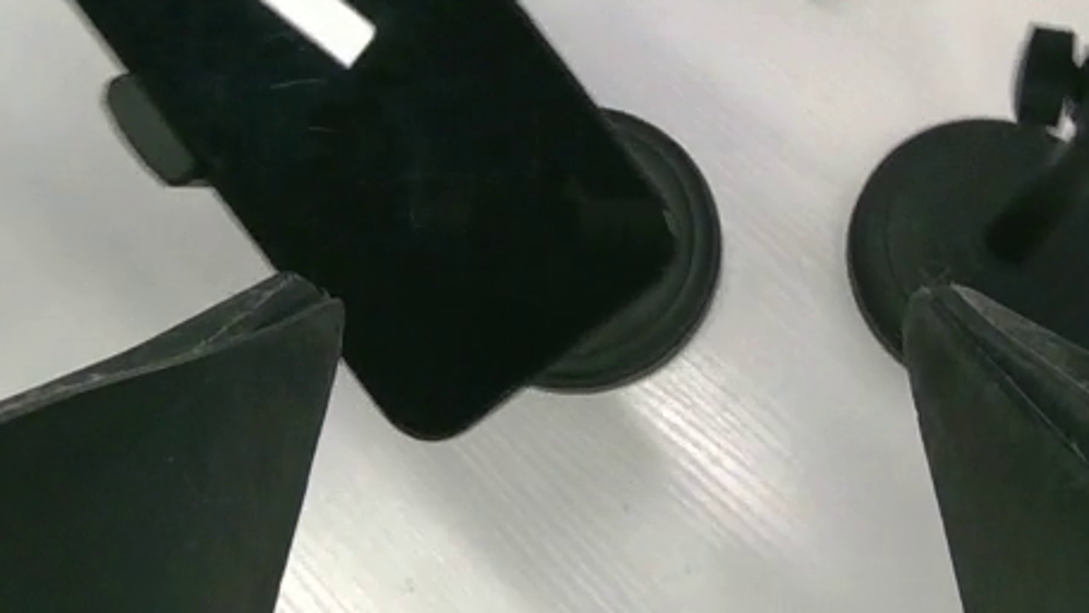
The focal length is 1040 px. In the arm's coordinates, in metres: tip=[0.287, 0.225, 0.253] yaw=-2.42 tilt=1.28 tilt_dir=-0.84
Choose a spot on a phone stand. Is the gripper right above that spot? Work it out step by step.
Phone stand: at (992, 211)
Spot straight below the gripper: (653, 491)
Offset right in the picture ~ 0.130 m
Offset up in the picture ~ 0.100 m
Picture right, in the arm's axes = (cos(yaw), sin(yaw)) = (cos(-2.42), sin(-2.42)) = (-0.751, -0.661)
Picture up, in the arm's axes = (-sin(yaw), cos(yaw)) = (0.661, -0.751)
Move = offset right * picture right + offset up * picture up = 0.130 * (-0.751, -0.661) + 0.100 * (0.661, -0.751) = (-0.032, -0.161) m
Goal = tip + move = (0.287, 0.225) + (-0.032, -0.161) = (0.255, 0.064) m
Length of the move = sqrt((-0.032)**2 + (-0.161)**2) = 0.164 m
Lined up (within 0.02 m)? 0.164 >= 0.02, so no
